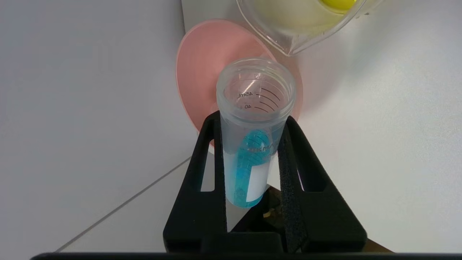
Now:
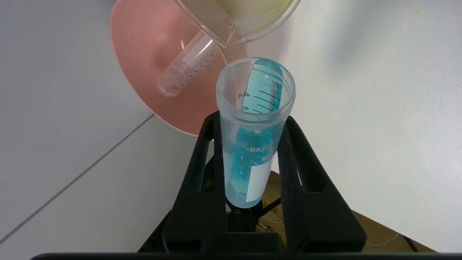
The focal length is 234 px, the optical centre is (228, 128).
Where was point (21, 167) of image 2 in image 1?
[81, 183]
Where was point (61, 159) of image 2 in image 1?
[114, 182]
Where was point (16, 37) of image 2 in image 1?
[102, 68]
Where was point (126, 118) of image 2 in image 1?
[176, 150]
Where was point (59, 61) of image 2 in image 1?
[129, 91]
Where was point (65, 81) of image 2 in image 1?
[130, 109]
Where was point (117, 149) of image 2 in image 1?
[163, 181]
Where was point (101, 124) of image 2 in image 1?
[153, 153]
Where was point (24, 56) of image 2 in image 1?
[105, 84]
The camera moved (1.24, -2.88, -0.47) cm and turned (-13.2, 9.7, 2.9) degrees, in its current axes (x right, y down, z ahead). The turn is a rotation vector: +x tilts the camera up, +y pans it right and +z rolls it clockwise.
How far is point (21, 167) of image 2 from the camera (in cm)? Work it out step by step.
Match in image 1: (81, 183)
Lens distortion: small
Corrected for the turn = (81, 183) rotated by (13.2, -9.7, -2.9) degrees = (27, 141)
Parallax in y = 141 - 167 = -26 px
Pixels from centre = 141 - 128 = 13 px
Depth = (focal length * move down - pixels from centre * move ahead) / parallax = (234 * (-2.88) - 13 * (-0.47)) / (-26) = (-673.92 - (-6.11)) / (-26) = -667.81 / (-26) = 25.7 cm
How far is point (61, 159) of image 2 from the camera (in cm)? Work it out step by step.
Match in image 1: (114, 182)
Lens distortion: small
Corrected for the turn = (114, 182) rotated by (13.2, -9.7, -2.9) degrees = (66, 137)
Parallax in y = 137 - 159 = -22 px
Pixels from centre = 137 - 128 = 9 px
Depth = (focal length * move down - pixels from centre * move ahead) / parallax = (234 * (-2.88) - 9 * (-0.47)) / (-22) = (-673.92 - (-4.23)) / (-22) = -669.69 / (-22) = 30.4 cm
